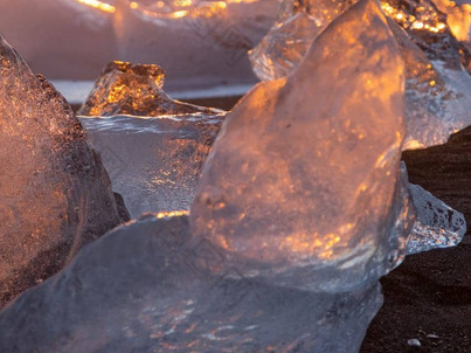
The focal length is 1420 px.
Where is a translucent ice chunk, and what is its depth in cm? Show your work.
Pixel: (314, 164)
Edge pixels: (270, 278), (375, 0)
Size in the image = sqrt((375 - 270)**2 + (278 - 0)**2) = 297 px
Actual size ~ 38.0 cm
Depth = focal length * actual size / size in the image = 1420 * 38.0 / 297 = 181.7 cm
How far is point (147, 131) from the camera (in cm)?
211.8
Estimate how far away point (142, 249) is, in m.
1.84
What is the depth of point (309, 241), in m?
1.81
